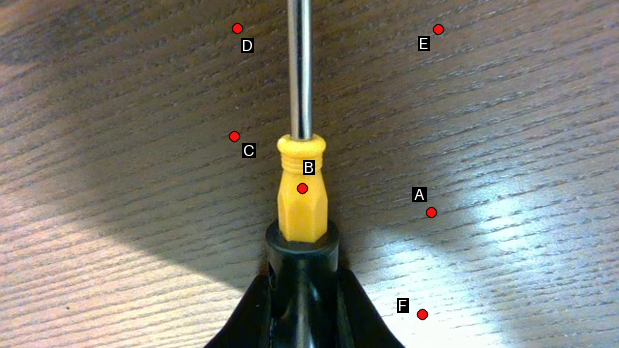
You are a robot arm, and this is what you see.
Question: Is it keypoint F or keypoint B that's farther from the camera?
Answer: keypoint F

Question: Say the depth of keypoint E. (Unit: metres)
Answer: 0.067m

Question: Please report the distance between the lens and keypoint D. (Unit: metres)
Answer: 0.070m

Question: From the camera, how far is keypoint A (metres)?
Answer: 0.086m

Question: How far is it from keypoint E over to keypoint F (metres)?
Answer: 0.085m

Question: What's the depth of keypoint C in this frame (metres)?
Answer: 0.081m

